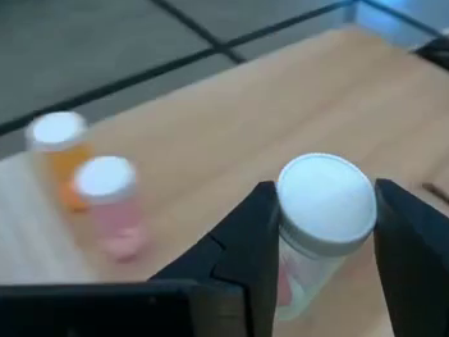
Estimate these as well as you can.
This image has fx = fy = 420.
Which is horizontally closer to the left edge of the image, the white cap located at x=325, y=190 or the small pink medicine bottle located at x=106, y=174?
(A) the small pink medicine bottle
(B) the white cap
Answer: (A) the small pink medicine bottle
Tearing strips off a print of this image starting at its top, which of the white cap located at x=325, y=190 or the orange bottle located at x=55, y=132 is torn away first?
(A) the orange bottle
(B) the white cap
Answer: (A) the orange bottle
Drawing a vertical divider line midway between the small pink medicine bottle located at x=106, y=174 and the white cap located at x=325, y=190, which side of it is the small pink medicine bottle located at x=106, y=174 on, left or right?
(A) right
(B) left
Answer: (B) left
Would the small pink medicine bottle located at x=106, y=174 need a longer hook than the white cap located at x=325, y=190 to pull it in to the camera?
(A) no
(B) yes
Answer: (B) yes
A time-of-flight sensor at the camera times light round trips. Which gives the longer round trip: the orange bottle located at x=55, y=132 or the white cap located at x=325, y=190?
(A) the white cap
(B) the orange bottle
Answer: (B) the orange bottle
